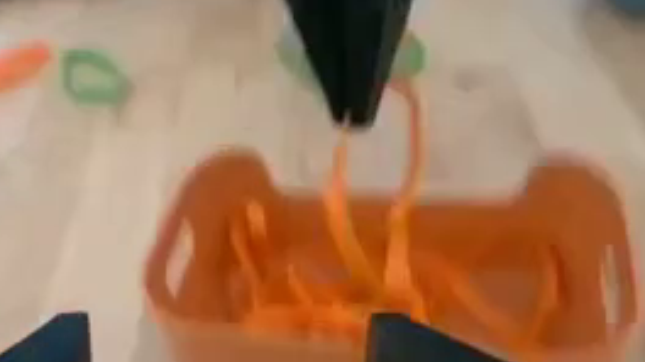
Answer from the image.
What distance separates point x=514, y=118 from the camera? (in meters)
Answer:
0.434 m
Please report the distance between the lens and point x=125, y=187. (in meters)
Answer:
0.408 m
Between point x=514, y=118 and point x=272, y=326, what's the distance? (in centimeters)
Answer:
19.0 cm
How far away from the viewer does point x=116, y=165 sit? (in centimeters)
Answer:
42.6 cm
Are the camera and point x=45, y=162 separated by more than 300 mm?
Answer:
yes
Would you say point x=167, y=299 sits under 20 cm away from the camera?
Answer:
no
